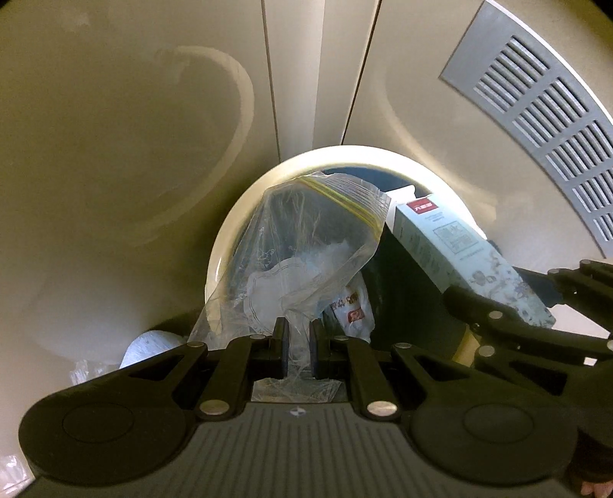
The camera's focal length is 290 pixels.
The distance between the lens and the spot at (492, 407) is 5.0 centimeters.
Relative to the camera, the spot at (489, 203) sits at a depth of 26.0 centimeters.
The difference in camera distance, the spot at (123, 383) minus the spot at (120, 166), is -7.7 centimeters.
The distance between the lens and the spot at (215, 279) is 26.6 centimeters.
